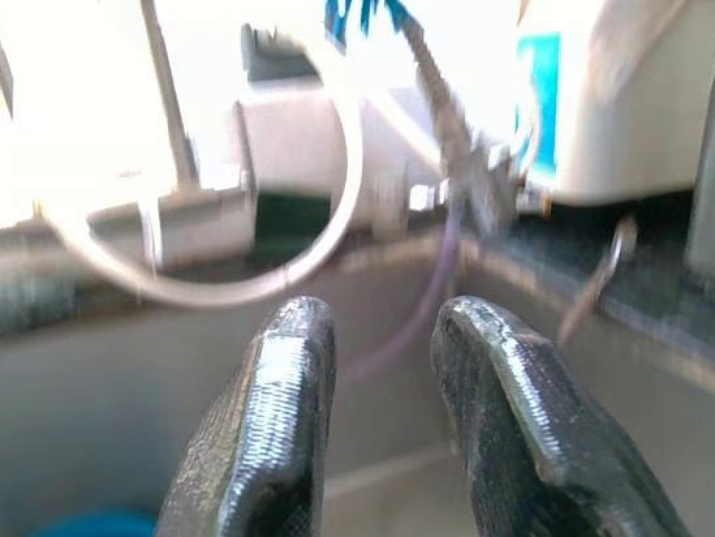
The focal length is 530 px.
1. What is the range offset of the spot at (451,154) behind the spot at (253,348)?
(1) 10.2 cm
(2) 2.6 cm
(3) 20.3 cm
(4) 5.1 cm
(3)
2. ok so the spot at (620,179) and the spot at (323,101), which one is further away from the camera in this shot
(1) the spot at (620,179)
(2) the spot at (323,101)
(2)
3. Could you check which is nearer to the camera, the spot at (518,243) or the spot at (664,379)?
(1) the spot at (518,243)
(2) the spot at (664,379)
(2)
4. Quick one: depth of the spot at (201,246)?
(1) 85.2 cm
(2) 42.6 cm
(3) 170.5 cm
(2)
